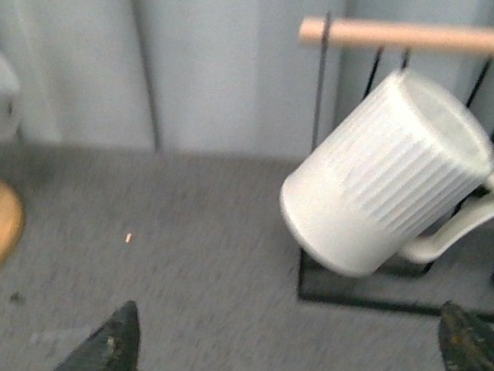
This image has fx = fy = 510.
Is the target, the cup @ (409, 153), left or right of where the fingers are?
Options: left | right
right
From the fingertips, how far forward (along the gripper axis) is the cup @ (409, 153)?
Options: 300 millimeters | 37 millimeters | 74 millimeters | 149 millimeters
149 millimeters
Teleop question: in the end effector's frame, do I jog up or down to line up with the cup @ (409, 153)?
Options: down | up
down
